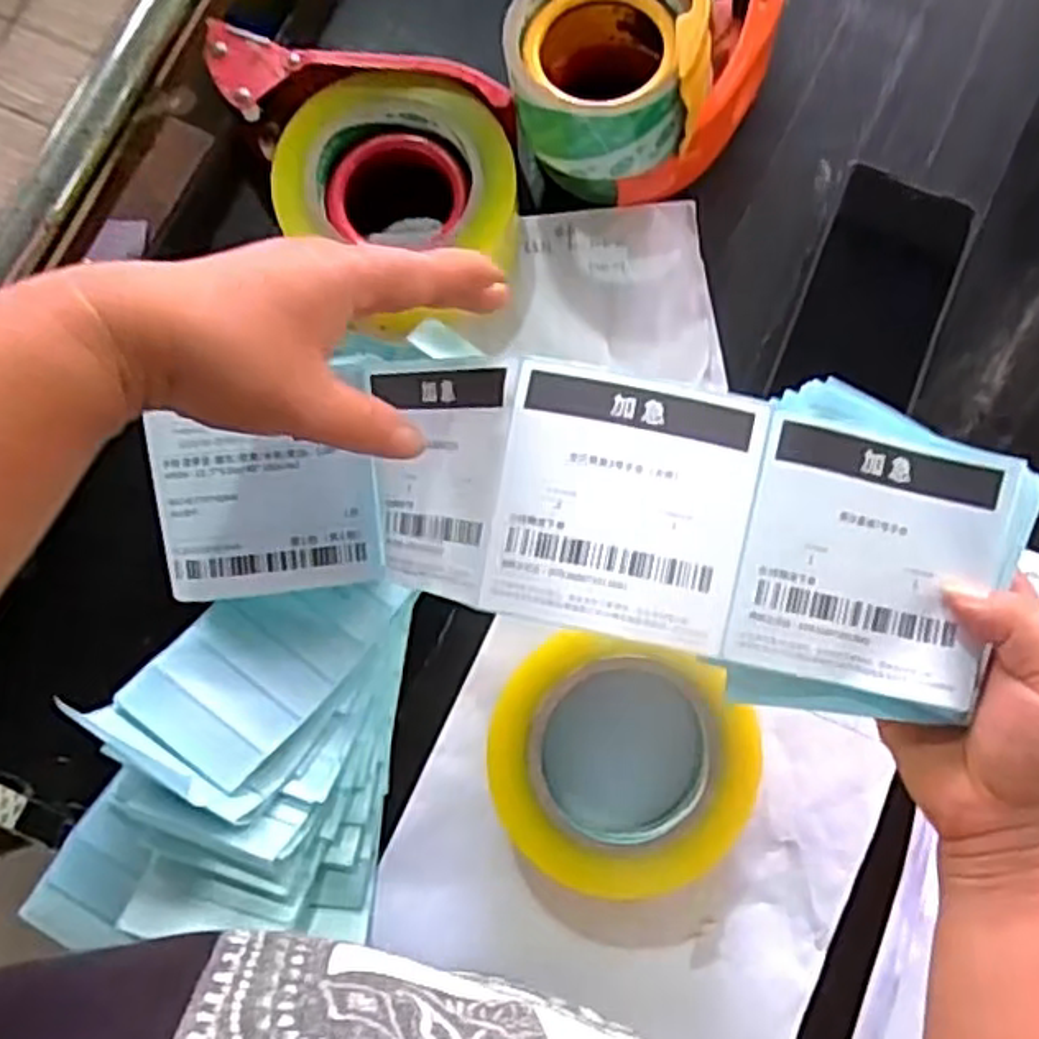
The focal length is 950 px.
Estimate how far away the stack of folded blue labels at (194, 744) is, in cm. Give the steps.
Edge pixels: (54, 700), (398, 700)
True size: about 15.6 cm
Apparent size = 398 - 54 = 344 px
Depth = focal length * true size / apparent size = 950 * 15.6 / 344 = 43.1 cm
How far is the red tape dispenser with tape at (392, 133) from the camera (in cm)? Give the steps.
Edge pixels: (216, 89), (510, 139)
True size: about 15.0 cm
Apparent size = sqrt((510 - 216)^2 + (139 - 89)^2) = 298 px
Depth = focal length * true size / apparent size = 950 * 15.0 / 298 = 47.8 cm
